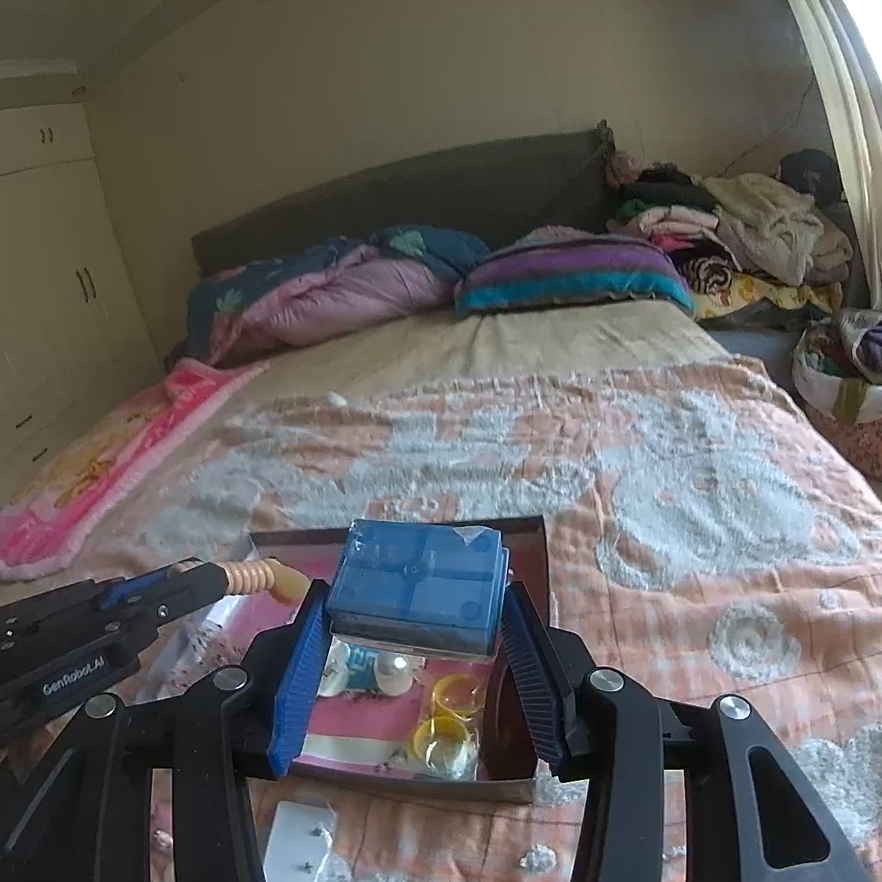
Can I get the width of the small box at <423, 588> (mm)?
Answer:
I'd estimate 40 mm.
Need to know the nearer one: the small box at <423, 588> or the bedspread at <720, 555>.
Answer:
The small box is closer to the camera.
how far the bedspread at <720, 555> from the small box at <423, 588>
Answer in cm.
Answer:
Best guess: 32.6 cm.
